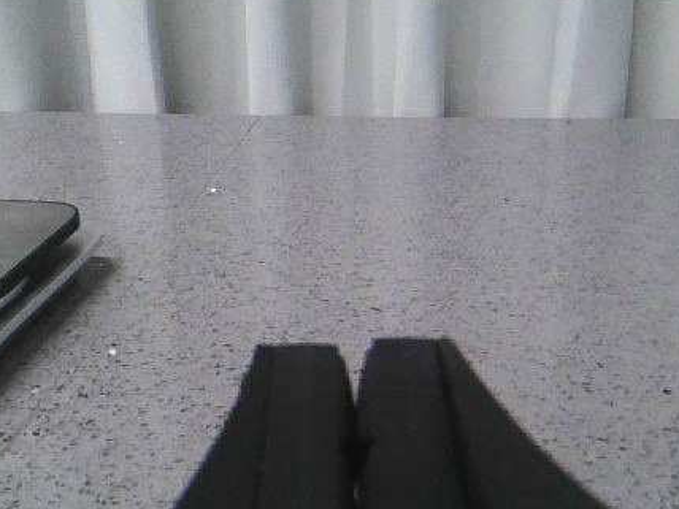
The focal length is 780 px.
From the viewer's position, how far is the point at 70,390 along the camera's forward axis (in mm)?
317

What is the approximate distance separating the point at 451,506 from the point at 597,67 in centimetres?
65.9

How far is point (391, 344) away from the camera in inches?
4.22

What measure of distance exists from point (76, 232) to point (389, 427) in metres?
0.344

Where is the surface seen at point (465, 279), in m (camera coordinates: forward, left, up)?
(0.402, -0.065, -0.013)

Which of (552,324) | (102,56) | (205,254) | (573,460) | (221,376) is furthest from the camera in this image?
(102,56)

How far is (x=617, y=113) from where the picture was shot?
0.697 meters

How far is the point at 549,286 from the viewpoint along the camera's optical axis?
1.292 feet

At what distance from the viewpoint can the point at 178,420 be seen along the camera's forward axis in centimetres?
29.8

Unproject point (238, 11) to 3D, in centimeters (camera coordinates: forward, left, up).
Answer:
(71.0, 9.4, 22.5)

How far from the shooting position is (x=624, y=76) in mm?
681

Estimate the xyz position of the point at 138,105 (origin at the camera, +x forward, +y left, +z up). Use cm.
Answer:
(73.0, 19.0, 14.1)

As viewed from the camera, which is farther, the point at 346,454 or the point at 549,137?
the point at 549,137

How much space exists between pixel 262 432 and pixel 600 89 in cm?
66.4

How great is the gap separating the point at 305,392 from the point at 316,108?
0.665 m

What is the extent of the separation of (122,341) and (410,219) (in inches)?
7.76

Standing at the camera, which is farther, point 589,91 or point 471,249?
point 589,91

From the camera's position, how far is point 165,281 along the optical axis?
40.4cm

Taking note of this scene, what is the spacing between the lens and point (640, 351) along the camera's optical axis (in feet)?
1.113

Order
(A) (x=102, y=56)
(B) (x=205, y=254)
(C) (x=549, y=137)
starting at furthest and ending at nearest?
(A) (x=102, y=56)
(C) (x=549, y=137)
(B) (x=205, y=254)

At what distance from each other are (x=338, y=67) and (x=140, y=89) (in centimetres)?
18.9

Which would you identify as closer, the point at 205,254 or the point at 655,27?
the point at 205,254

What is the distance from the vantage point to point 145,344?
34.7 cm
